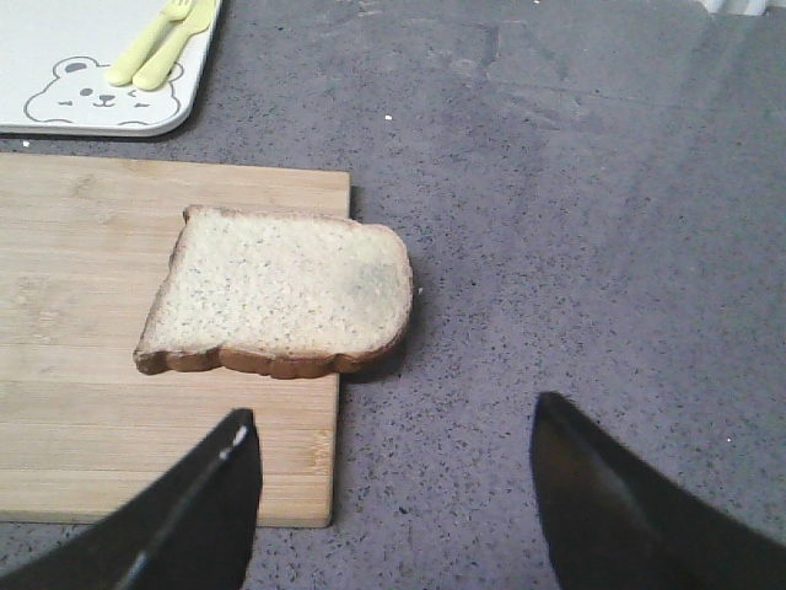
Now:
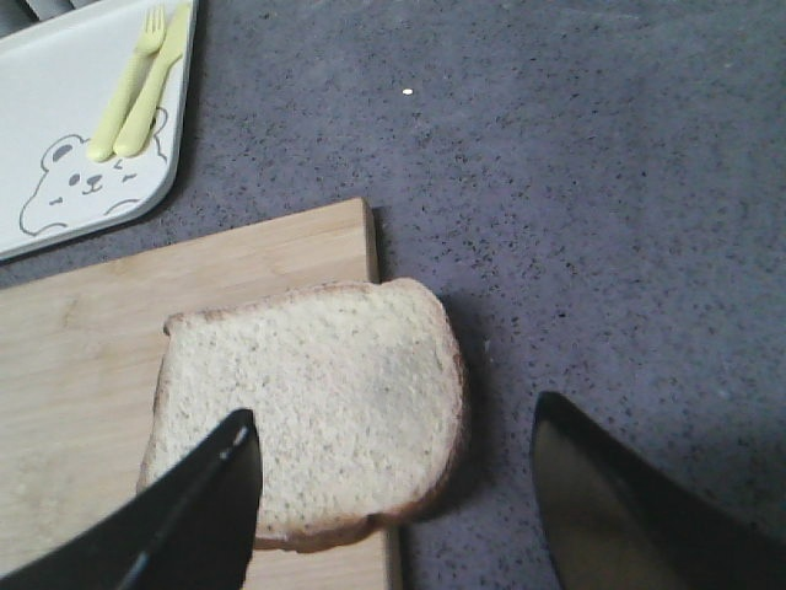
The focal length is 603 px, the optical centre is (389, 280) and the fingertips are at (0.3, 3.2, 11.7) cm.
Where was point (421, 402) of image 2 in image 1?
[382, 299]
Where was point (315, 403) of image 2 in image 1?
[304, 284]
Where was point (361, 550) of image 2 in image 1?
[317, 383]
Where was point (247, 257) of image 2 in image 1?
[250, 187]
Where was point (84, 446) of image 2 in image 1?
[87, 281]
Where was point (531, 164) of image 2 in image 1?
[469, 189]
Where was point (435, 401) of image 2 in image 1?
[392, 300]
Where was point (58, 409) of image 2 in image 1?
[65, 251]
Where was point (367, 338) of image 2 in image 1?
[349, 254]
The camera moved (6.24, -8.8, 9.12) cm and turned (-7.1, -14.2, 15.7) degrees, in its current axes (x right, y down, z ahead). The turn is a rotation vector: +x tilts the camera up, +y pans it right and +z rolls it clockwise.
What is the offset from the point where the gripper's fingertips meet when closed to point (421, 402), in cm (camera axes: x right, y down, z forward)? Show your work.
Same point in image 1: (382, 299)
Lens distortion: small
Corrected for the turn = (382, 299) rotated by (7.1, 14.2, -15.7) degrees = (528, 204)
Shift in y = 204 − 402 = -198 px
Pixels from centre = 204 − 280 = -76 px
Depth = (focal length × move down − pixels from centre × move ahead) ÷ shift = (603 × (-8.8) − (-76) × 9.12) ÷ (-198) = (-5306.4 − (-693.12)) ÷ (-198) = -4613.28 ÷ (-198) = 23.3 cm
Right of the camera = (x − centre x) × depth ÷ focal length = (421 − 389) × 23.3 ÷ 603 = 1.2 cm
Down from the camera = (y − centre y) × depth ÷ focal length = (402 − 280) × 23.3 ÷ 603 = 4.7 cm
Offset = (right, down, depth) − fingertips = (1.2, 4.7, 23.3) − (0.3, 3.2, 11.7) = (0.9, 1.5, 11.6) cm
Is that point where the fingertips would close? no
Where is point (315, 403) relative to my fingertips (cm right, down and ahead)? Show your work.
Same point in image 1: (304, 284)
Lens distortion: small
Corrected for the turn = (304, 284) rotated by (7.1, 14.2, -15.7) degrees = (446, 212)
Shift in y = 212 − 403 = -191 px
Pixels from centre = 212 − 280 = -68 px
Depth = (focal length × move down − pixels from centre × move ahead) ÷ shift = (603 × (-8.8) − (-68) × 9.12) ÷ (-191) = (-5306.4 − (-620.16)) ÷ (-191) = -4686.24 ÷ (-191) = 24.5 cm
Right of the camera = (x − centre x) × depth ÷ focal length = (315 − 389) × 24.5 ÷ 603 = -3.0 cm
Down from the camera = (y − centre y) × depth ÷ focal length = (403 − 280) × 24.5 ÷ 603 = 5.0 cm
Offset = (right, down, depth) − fingertips = (-3.0, 5.0, 24.5) − (0.3, 3.2, 11.7) = (-3.3, 1.8, 12.8) cm
Is that point where the fingertips would close? no
